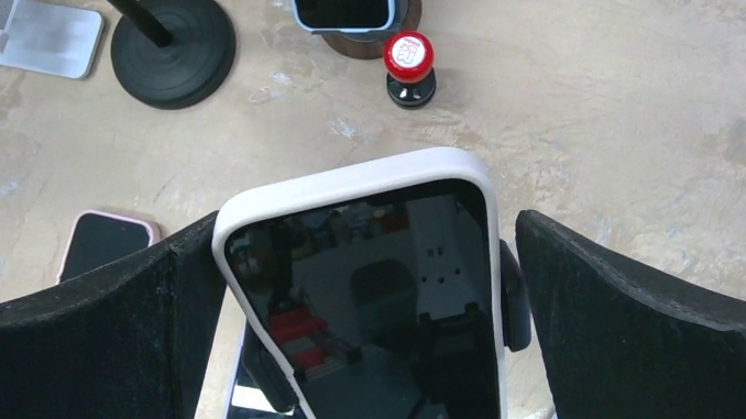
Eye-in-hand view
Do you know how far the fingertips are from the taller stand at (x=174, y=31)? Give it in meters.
Close to 0.346 m.
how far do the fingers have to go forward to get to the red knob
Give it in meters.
I'd say 0.189 m.
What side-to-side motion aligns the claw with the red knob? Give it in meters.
From here, 0.021 m right.
